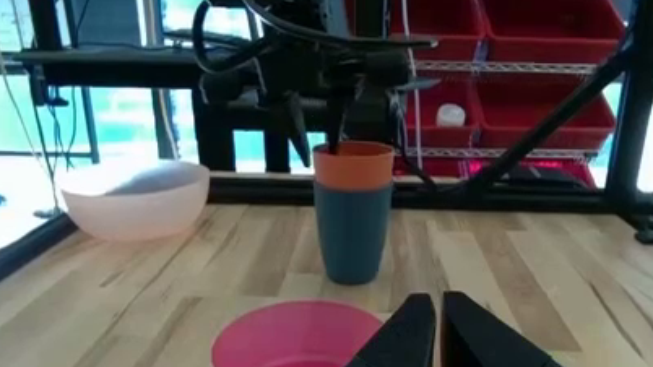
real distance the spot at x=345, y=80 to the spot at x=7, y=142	3.69 m
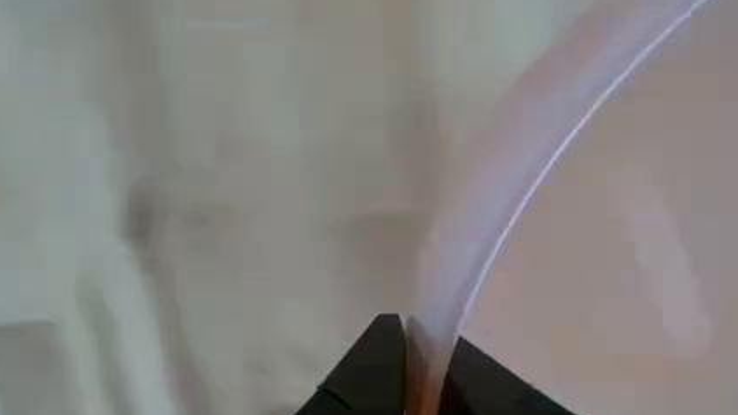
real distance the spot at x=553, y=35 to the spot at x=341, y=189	0.10 m
